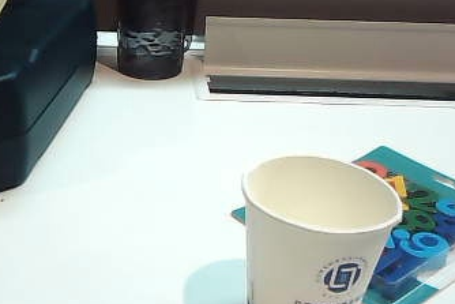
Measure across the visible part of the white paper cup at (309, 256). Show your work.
Actual span ≈ 6.1 cm
Edge pixels: (247, 256), (378, 256)
Span in pixels = 378 - 247 = 131 px
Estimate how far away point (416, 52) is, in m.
0.702
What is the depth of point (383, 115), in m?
0.597
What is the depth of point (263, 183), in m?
0.329
